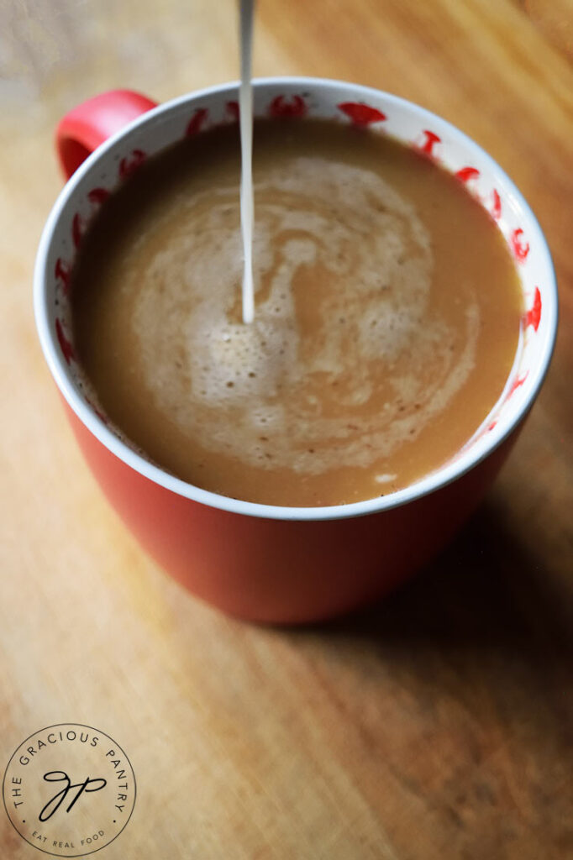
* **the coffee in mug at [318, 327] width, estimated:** 8.8 centimetres
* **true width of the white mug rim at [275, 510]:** 8.9 centimetres
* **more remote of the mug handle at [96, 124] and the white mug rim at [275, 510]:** The mug handle
